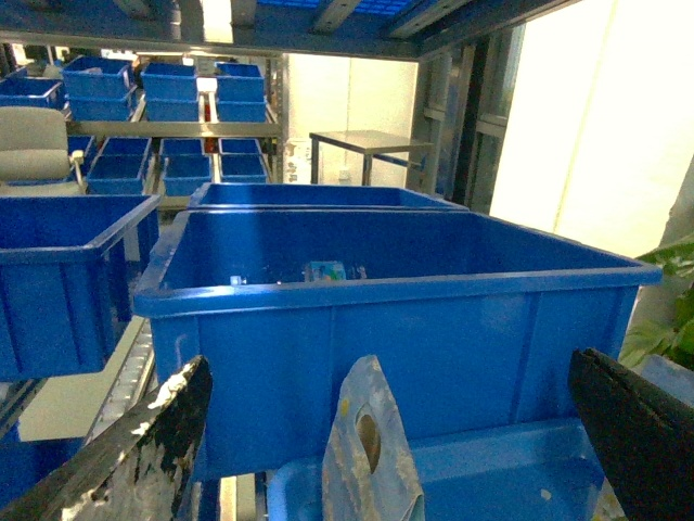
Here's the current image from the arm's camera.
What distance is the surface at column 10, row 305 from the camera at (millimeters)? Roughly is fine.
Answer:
507
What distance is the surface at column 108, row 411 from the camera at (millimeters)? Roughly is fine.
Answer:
498
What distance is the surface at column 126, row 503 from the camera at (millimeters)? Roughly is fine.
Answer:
69
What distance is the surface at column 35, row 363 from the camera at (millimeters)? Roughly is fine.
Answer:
538
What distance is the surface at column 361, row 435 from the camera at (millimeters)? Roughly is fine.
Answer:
256
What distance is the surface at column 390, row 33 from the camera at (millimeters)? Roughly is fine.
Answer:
838
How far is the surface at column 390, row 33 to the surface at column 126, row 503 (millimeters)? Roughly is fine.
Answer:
921
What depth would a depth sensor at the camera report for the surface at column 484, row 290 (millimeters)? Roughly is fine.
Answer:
363
